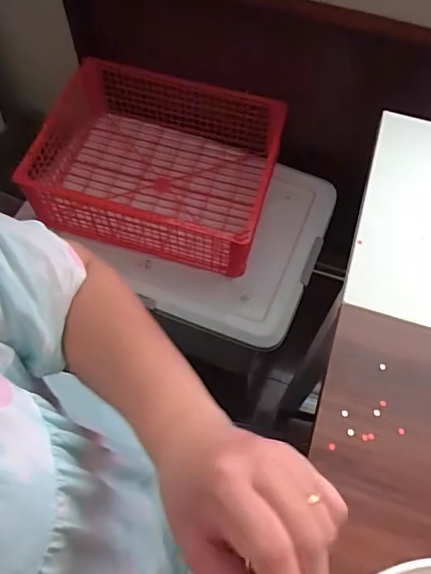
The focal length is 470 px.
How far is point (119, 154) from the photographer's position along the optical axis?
3.452 ft

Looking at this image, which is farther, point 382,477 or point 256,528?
point 382,477

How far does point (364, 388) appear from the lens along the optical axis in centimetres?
42.0

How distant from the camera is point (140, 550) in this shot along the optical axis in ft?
1.391

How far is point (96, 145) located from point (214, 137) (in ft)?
0.860

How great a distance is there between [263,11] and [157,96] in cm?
29.5

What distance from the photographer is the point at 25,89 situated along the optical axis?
1053 mm

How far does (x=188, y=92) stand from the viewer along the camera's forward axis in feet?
3.168

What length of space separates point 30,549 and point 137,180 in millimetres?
865

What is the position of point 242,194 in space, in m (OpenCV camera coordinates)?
(0.061, -0.205, 1.038)

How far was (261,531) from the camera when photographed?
0.202 meters

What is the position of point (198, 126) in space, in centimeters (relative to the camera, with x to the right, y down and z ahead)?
(-3.7, -35.6, 104.0)

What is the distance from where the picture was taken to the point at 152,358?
343mm

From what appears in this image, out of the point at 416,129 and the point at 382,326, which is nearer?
the point at 382,326

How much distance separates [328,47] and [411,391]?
0.662 metres

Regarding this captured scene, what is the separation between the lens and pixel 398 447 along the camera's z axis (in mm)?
396

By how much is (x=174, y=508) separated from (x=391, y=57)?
85.0 centimetres

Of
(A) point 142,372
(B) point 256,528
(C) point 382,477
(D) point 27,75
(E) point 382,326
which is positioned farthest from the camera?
(D) point 27,75

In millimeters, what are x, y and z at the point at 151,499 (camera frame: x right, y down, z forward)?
(-66, 218, 483)

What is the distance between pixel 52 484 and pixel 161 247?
686 millimetres

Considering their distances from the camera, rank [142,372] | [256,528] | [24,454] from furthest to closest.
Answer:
[142,372]
[24,454]
[256,528]

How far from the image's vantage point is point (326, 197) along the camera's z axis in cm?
101.8

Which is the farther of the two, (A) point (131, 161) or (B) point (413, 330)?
(A) point (131, 161)
